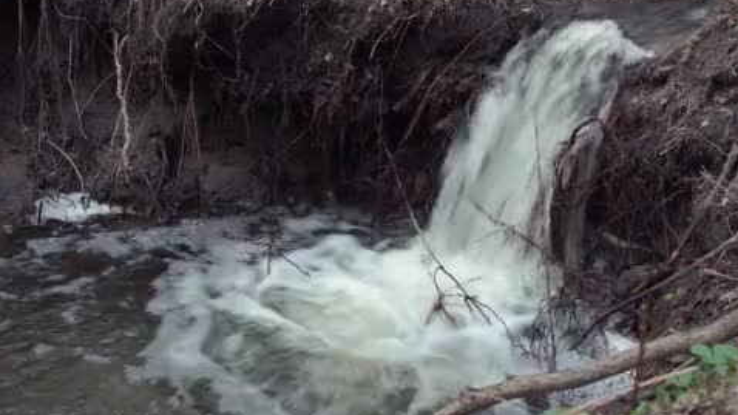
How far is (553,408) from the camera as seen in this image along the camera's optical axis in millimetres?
4334

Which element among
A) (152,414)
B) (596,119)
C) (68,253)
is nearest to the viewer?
(152,414)

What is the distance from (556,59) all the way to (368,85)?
153cm

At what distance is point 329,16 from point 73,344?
3.17m

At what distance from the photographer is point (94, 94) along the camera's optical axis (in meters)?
7.16

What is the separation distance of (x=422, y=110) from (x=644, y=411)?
418cm

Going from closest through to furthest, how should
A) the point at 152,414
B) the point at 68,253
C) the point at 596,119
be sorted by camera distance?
the point at 152,414, the point at 596,119, the point at 68,253

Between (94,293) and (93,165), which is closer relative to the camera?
(94,293)

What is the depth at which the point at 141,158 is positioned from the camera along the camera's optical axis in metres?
7.02

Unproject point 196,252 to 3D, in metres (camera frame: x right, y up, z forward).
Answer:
(-1.33, -0.35, 6.38)

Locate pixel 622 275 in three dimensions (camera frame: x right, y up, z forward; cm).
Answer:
(165, -44, 522)

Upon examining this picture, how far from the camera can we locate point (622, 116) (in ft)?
17.6

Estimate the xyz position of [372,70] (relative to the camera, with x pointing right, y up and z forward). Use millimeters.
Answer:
(32, 1113, 6585)

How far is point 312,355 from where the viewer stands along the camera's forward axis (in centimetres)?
503

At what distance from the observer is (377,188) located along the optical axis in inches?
274

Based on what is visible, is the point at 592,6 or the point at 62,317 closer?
the point at 62,317

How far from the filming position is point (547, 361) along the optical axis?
15.9 feet

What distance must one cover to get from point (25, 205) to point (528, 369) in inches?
169

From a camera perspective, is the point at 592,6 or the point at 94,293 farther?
the point at 592,6

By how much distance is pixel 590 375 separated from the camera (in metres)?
2.90

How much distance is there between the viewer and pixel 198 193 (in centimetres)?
700

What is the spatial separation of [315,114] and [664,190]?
2.93m

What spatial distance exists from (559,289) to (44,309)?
3325 millimetres
